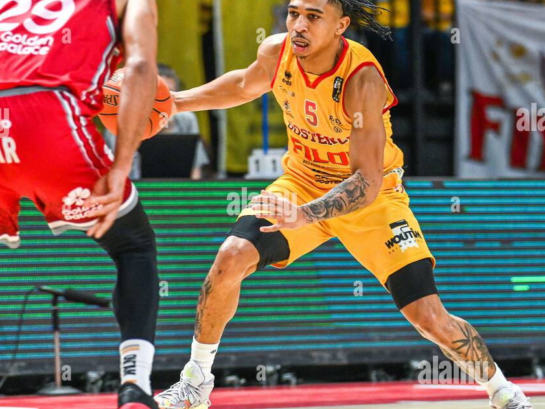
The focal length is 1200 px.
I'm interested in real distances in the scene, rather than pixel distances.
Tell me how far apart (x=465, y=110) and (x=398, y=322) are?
2.58m

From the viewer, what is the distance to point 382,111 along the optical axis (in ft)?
16.6

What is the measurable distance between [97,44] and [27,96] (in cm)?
29

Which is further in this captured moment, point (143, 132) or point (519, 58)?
point (519, 58)

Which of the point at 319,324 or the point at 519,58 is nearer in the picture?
the point at 319,324

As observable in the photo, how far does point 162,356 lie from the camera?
25.6ft

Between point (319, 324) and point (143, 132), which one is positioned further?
point (319, 324)

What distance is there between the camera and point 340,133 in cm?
522

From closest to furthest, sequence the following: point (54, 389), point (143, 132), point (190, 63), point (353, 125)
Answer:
point (143, 132) < point (353, 125) < point (54, 389) < point (190, 63)

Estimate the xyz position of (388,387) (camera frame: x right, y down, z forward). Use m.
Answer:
(0.79, 1.24, 8.13)

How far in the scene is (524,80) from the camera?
10591mm

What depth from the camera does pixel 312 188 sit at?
547 cm

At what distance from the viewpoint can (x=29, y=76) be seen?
149 inches

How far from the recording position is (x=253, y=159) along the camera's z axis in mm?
8784

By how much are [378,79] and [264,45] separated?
2.34 ft

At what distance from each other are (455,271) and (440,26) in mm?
2858

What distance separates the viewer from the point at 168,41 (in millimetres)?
9968

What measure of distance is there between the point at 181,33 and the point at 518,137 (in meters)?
3.08

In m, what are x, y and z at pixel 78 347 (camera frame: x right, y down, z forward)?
(-1.26, 0.92, 7.74)

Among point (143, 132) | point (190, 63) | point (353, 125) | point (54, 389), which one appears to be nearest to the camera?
point (143, 132)

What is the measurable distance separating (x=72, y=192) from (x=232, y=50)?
645 centimetres

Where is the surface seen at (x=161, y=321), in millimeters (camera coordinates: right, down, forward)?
(-736, 774, 7926)

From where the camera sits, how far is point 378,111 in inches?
198
